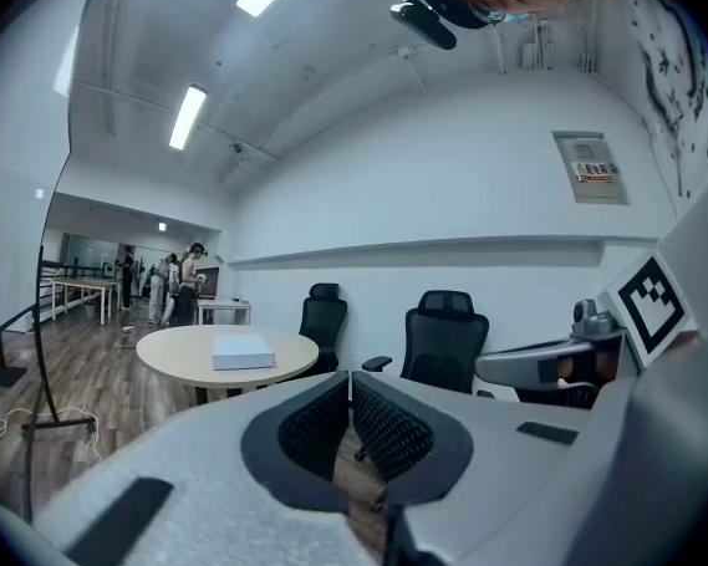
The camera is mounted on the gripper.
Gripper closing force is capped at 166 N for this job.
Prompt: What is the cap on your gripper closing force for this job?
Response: 166 N

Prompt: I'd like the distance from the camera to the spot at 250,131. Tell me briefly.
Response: Roughly 2.08 m from the viewpoint.

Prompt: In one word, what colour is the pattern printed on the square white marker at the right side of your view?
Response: Black

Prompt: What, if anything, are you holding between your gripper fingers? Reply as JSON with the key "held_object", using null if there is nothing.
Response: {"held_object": null}

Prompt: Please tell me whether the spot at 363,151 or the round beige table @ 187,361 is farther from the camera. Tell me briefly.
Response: Looks like the spot at 363,151.

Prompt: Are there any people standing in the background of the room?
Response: Yes, several people.

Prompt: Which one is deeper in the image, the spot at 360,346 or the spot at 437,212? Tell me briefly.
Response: Probably the spot at 360,346.

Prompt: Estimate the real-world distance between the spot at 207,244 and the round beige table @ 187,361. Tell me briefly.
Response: Just about 4.60 m.

